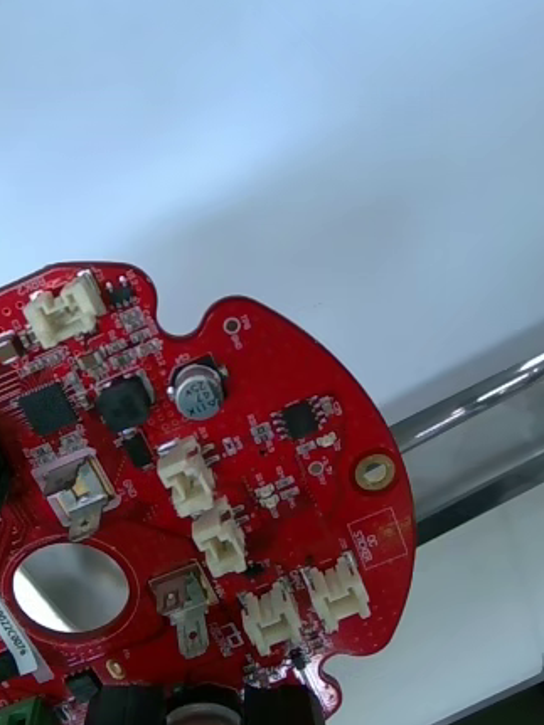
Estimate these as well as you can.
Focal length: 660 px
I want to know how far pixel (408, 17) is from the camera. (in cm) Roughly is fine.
Close to 18cm.
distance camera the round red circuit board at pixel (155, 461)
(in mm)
I'd say 97mm.
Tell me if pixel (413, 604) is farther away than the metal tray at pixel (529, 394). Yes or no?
Yes.
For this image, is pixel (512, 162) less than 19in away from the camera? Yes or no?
Yes.
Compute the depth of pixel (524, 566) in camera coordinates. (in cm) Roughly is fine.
About 27cm from the camera.
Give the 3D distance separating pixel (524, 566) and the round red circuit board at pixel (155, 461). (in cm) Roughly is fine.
Around 22cm, point to point.
